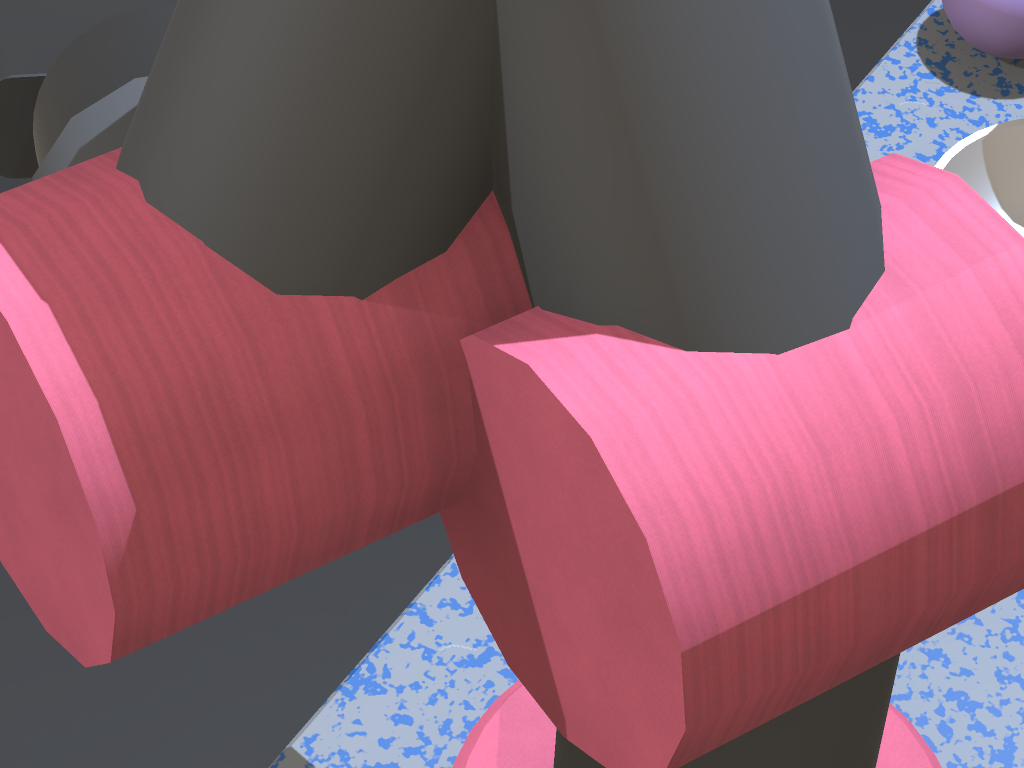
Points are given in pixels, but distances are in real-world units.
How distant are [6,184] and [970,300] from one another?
1486 mm

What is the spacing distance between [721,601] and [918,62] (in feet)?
1.56

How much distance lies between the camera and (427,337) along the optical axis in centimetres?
62.2

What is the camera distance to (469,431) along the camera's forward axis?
2.088 feet

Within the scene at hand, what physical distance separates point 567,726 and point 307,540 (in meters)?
0.08

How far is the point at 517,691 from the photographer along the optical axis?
78.5 centimetres

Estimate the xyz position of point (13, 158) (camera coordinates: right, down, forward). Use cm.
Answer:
(-13.2, -6.0, 76.3)

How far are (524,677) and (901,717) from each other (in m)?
0.16

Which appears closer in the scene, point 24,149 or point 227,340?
point 227,340

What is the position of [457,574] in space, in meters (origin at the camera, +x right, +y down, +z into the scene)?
(-0.016, 0.057, 0.858)

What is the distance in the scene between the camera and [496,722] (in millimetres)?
778

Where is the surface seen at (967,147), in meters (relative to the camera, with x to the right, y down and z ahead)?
(0.151, -0.079, 0.957)

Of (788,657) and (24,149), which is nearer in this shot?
(788,657)

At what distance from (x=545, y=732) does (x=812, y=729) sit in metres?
0.13

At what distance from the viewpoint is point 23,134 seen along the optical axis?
76.0cm

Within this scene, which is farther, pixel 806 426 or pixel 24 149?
pixel 24 149

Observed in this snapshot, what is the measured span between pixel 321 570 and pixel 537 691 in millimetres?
1144

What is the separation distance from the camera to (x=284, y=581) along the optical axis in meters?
0.64

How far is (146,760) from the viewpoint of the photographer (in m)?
1.70

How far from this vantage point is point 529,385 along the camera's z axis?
0.60 m

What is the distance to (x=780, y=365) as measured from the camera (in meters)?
0.60
